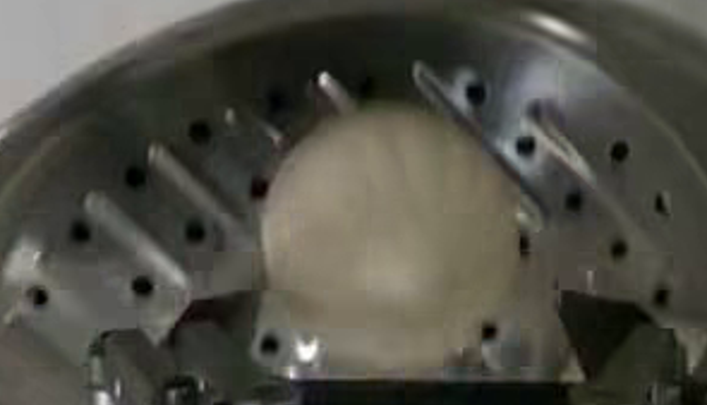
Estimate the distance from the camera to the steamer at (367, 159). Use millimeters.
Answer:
225 millimeters
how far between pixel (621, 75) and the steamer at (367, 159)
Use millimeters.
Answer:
85 millimeters
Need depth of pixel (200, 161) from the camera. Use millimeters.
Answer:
237 millimeters
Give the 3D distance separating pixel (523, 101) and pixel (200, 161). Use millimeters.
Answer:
103 millimeters
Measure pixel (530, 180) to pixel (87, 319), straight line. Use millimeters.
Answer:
146 millimeters
